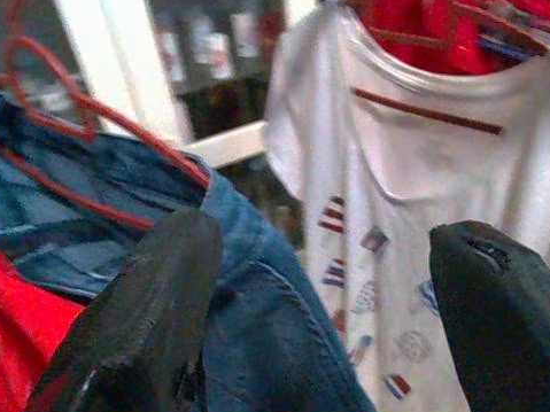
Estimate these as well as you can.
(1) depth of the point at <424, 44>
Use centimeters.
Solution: About 42.0 centimeters.
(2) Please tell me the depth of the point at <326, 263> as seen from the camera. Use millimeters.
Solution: About 539 millimeters.
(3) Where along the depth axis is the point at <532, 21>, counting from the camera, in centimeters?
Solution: About 37.3 centimeters.
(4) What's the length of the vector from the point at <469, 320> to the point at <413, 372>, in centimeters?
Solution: About 50.6 centimeters.
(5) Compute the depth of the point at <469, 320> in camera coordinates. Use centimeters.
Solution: About 8.3 centimeters.
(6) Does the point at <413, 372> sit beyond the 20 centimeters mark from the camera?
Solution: Yes.
